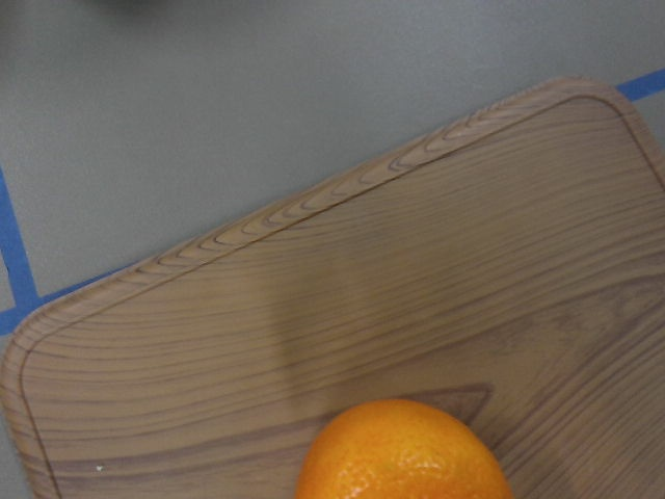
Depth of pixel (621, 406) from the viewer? 18.7 cm
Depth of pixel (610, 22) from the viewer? 22.4 cm
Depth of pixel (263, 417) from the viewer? 18.8 cm
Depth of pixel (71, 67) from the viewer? 22.6 cm
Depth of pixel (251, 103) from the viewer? 22.2 cm
